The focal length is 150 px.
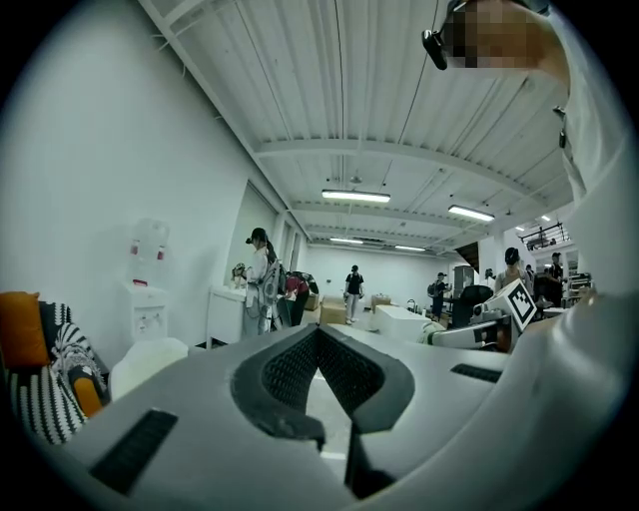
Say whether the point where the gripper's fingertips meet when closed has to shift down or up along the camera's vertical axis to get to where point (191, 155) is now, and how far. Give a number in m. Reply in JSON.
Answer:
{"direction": "up", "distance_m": 1.023}

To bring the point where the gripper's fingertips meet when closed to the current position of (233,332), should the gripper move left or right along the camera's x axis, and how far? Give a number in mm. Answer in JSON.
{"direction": "left", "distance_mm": 968}

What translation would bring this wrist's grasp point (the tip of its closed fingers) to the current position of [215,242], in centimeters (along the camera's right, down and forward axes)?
(-125.8, -16.6, 154.7)

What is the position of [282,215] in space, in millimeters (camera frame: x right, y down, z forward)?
(-877, -923, 3731)

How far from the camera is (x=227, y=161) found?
160.8 centimetres

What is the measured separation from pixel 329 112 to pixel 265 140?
1030mm

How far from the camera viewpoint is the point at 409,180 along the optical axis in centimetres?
223.6

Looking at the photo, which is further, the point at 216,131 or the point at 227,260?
the point at 227,260

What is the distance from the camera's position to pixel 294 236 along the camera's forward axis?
454.9 centimetres

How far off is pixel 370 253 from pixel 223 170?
4792mm

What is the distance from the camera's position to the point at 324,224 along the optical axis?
487.2cm

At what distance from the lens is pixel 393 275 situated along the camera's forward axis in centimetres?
490.0

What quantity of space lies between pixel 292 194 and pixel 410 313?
3725mm

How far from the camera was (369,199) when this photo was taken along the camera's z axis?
246.4 cm

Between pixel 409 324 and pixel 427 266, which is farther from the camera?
pixel 427 266

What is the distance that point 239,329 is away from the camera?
1491 mm

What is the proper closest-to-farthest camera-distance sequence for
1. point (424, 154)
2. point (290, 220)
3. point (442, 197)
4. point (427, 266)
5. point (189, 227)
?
point (189, 227) → point (424, 154) → point (442, 197) → point (290, 220) → point (427, 266)

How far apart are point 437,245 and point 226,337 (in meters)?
6.120

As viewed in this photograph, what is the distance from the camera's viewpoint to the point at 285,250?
14.637 ft

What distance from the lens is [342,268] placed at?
507.0 centimetres

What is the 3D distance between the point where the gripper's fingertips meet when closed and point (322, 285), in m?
5.062

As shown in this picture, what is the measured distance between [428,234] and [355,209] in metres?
2.830

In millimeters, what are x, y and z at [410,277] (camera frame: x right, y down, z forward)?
(3369, 960, 4825)

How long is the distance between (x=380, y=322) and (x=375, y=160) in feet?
10.378

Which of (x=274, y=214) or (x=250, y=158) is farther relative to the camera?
(x=274, y=214)

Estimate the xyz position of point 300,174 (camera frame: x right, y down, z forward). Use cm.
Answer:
(-30.5, -143.5, 261.4)

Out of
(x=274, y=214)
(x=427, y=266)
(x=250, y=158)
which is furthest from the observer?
(x=427, y=266)
